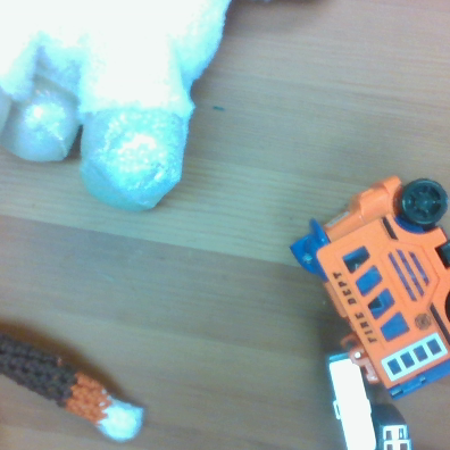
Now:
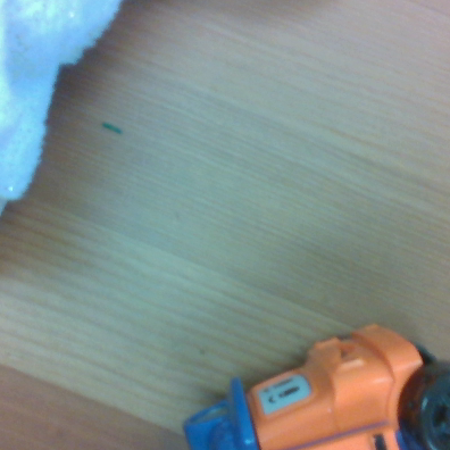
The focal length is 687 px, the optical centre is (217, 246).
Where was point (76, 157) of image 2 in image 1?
[202, 128]
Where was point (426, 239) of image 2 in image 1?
[403, 130]
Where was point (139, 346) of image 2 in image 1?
[256, 222]
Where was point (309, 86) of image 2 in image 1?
[321, 60]
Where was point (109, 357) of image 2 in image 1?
[242, 231]
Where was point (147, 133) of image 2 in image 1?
[237, 106]
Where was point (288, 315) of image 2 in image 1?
[334, 188]
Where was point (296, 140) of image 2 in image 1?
[319, 91]
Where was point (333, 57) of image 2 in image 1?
[331, 41]
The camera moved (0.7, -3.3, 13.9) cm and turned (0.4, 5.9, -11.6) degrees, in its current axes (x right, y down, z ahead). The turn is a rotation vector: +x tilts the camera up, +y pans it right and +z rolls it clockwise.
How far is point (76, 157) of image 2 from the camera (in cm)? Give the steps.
Match in image 1: (202, 128)
Lens distortion: small
Corrected for the turn = (202, 128) rotated by (-0.4, -5.9, 11.6) degrees = (155, 124)
Shift in x = 155 − 76 = 79 px
Pixels from centre = 155 − 217 = -62 px
Depth = (focal length × move right − pixels from centre × move ahead) ÷ shift = (687 × 0.7 − (-62) × 13.9) ÷ 79 = (480.9 − (-861.8)) ÷ 79 = 1342.7 ÷ 79 = 17.0 cm
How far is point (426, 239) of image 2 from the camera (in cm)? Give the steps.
Match in image 1: (403, 130)
Lens distortion: small
Corrected for the turn = (403, 130) rotated by (-0.4, -5.9, 11.6) degrees = (348, 169)
Shift in x = 348 − 426 = -78 px
Pixels from centre = 348 − 217 = 131 px
Depth = (focal length × move right − pixels from centre × move ahead) ÷ shift = (687 × 0.7 − 131 × 13.9) ÷ (-78) = (480.9 − 1820.9) ÷ (-78) = -1340 ÷ (-78) = 17.2 cm
